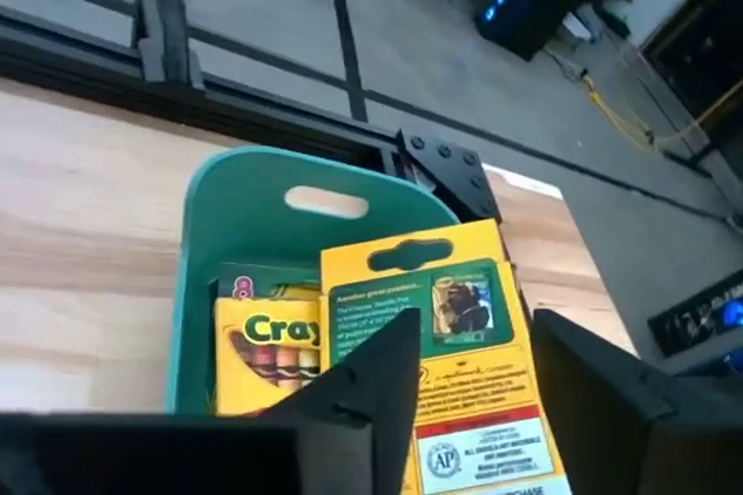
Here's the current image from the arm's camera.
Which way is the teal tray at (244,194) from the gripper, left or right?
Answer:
Left
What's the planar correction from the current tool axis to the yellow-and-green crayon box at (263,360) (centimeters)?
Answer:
6.4 cm left, 2.6 cm down
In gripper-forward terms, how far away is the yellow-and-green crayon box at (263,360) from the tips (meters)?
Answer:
Roughly 0.023 m
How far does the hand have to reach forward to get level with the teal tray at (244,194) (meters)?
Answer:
Roughly 0.057 m
